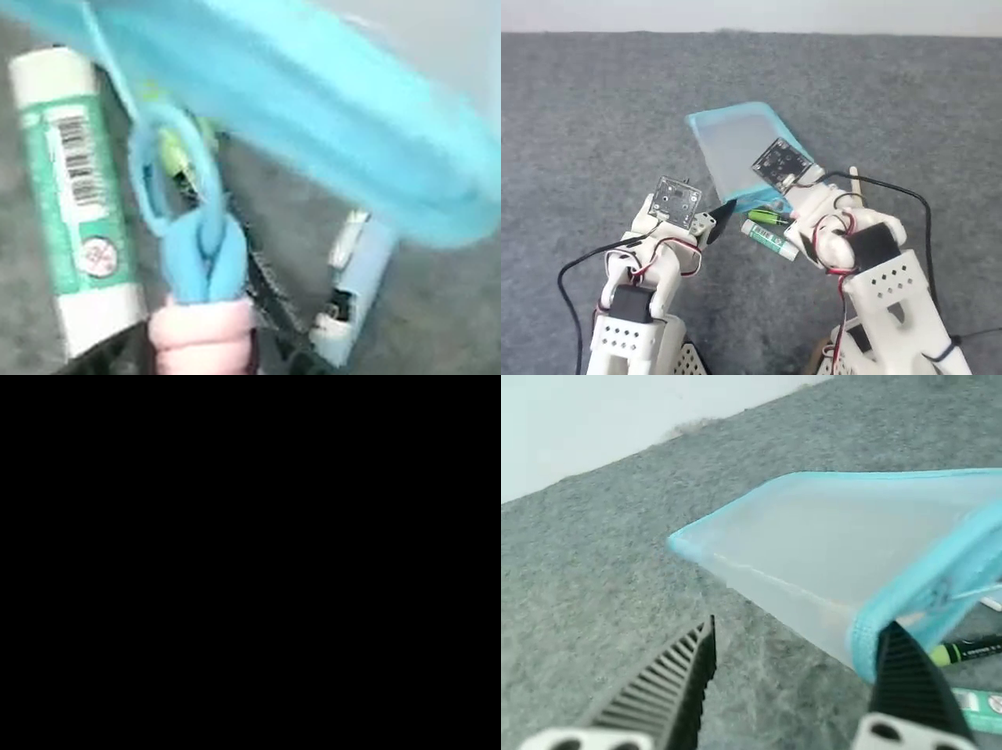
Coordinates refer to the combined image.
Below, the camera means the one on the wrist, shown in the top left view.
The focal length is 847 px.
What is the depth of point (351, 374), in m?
0.236
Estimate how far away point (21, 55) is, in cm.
21.9
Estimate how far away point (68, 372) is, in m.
0.115
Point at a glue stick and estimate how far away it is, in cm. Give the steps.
Position in the image: (74, 194)
Edge pixels: (37, 207), (117, 191)
Size in the image = sqrt((117 - 37)^2 + (207 - 191)^2) = 82 px
Actual size: about 2.0 cm
Distance = focal length * actual size / size in the image = 847 * 2.0 / 82 = 20.7 cm
